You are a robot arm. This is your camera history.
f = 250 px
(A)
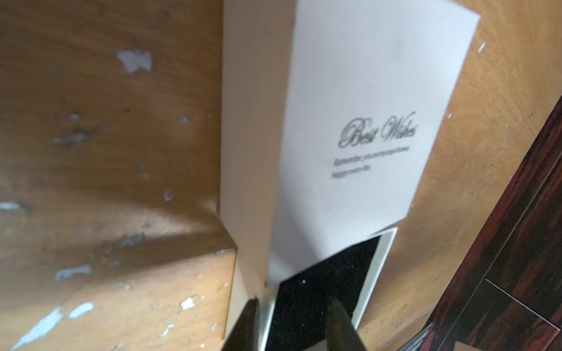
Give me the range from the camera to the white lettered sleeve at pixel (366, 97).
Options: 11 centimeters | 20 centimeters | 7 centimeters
7 centimeters
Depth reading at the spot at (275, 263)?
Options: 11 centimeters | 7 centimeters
7 centimeters
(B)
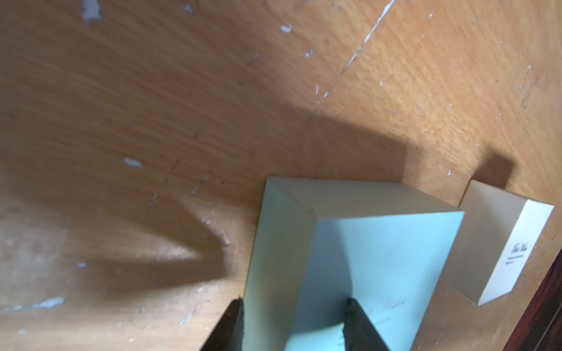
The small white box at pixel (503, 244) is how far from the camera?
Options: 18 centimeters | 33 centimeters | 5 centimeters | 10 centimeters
18 centimeters
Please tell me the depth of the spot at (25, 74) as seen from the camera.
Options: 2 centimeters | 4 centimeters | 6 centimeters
6 centimeters
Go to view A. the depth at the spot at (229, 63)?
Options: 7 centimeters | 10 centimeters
7 centimeters
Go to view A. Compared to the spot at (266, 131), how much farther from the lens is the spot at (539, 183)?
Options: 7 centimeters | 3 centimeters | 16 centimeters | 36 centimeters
36 centimeters
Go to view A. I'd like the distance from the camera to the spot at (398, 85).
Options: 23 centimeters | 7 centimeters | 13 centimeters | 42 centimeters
7 centimeters
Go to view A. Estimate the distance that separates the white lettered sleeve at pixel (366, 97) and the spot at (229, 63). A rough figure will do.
4 centimeters
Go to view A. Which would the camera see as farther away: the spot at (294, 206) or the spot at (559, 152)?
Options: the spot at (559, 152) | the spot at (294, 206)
the spot at (559, 152)
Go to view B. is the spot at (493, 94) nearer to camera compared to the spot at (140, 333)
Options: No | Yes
No
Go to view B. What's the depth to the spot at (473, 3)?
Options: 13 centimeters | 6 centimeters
13 centimeters
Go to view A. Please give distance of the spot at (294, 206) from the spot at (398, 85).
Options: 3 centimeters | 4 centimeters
4 centimeters
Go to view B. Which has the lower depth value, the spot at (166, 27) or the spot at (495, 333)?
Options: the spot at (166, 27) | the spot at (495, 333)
the spot at (166, 27)
